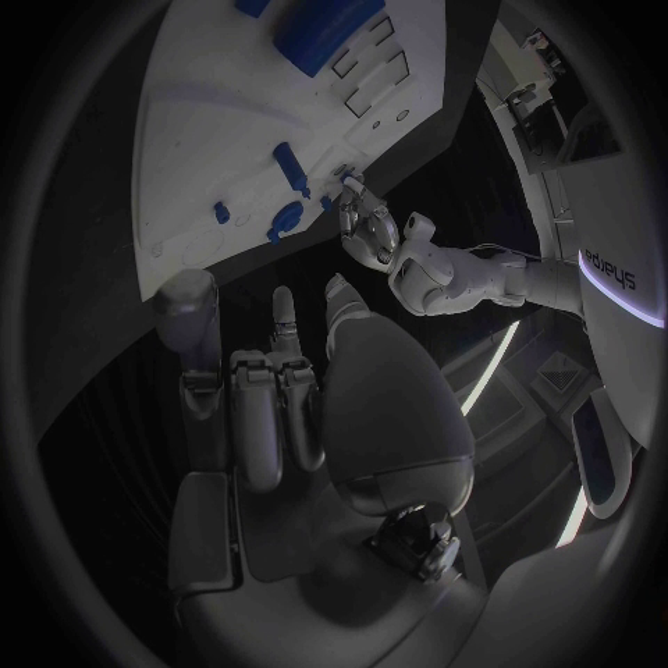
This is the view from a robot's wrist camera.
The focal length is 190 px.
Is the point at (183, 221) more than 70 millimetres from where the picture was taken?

Yes.

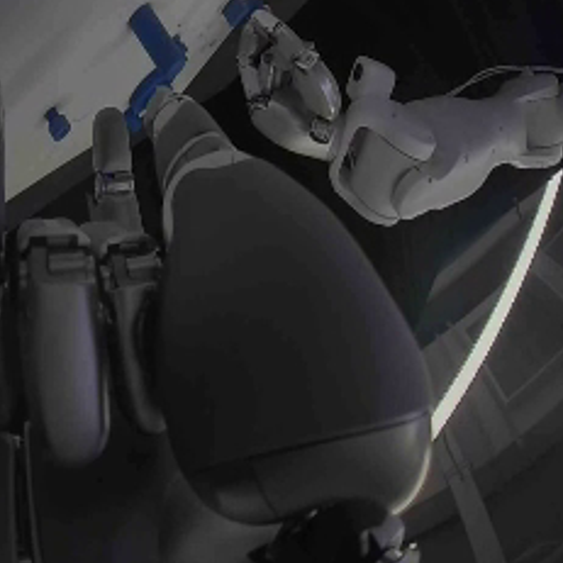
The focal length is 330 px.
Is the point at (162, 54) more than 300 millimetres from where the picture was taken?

No.

